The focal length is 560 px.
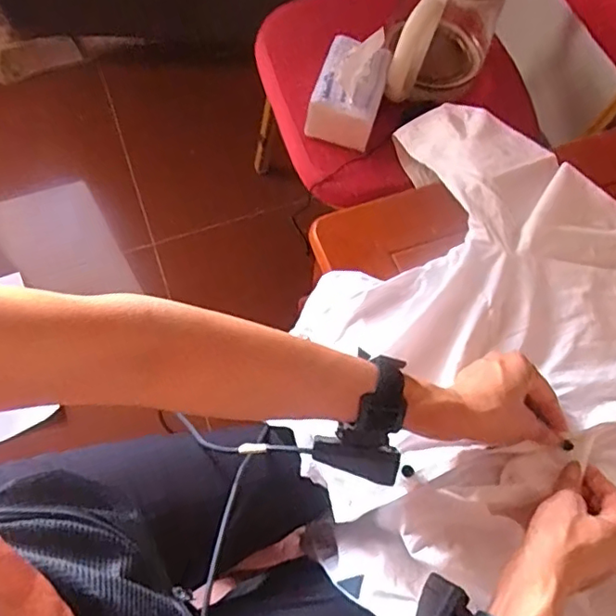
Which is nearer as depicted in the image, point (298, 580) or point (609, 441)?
point (609, 441)

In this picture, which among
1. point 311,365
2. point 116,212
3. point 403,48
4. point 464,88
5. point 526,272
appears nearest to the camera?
point 311,365

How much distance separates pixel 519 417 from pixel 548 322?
13.6 centimetres

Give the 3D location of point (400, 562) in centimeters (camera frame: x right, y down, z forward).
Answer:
(8.9, 24.5, 54.3)

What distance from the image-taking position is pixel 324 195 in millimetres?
806

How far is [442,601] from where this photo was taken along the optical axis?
412mm

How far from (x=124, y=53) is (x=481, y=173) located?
112.6 centimetres

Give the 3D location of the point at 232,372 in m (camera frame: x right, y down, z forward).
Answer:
(-0.051, 0.043, 0.377)

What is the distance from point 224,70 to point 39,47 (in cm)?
44.8

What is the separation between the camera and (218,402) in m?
0.38

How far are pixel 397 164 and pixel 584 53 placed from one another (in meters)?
0.66

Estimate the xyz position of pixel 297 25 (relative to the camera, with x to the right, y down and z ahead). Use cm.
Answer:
(-1.8, -47.2, 94.2)

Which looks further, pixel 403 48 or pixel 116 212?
pixel 116 212

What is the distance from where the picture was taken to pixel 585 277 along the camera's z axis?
57.1 cm

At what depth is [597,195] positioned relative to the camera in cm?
60.2

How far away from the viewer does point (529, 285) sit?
0.56m

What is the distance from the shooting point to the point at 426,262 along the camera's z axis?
1.939 ft

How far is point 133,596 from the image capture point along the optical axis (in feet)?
1.30

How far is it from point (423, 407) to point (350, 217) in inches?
10.48

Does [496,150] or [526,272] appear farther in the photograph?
[496,150]

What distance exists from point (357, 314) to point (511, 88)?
0.62 meters

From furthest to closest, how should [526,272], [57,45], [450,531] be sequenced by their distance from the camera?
[57,45], [526,272], [450,531]

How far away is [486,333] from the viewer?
1.783ft
